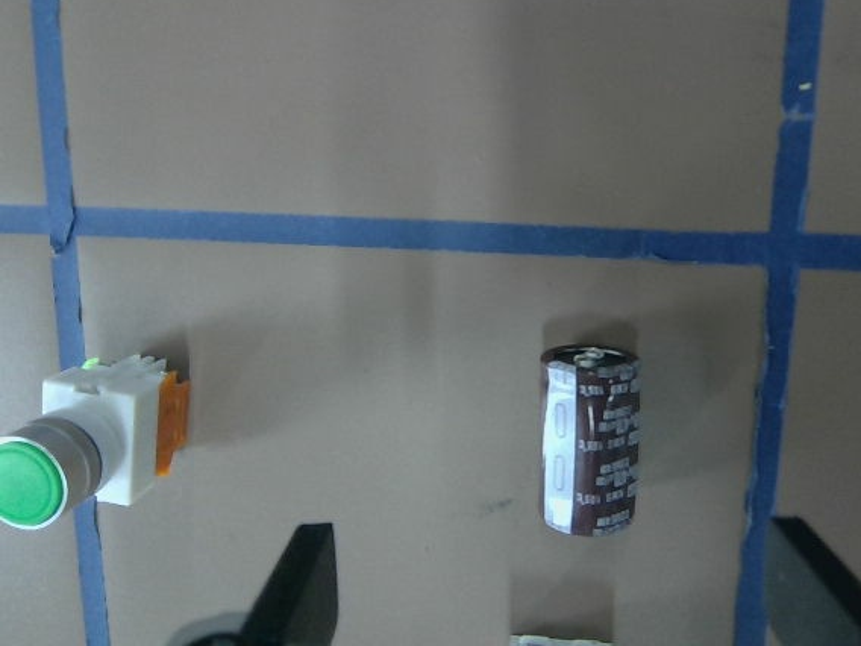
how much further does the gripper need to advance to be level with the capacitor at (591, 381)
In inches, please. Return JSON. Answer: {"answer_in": 1.6}
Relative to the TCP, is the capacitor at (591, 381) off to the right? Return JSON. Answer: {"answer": true}
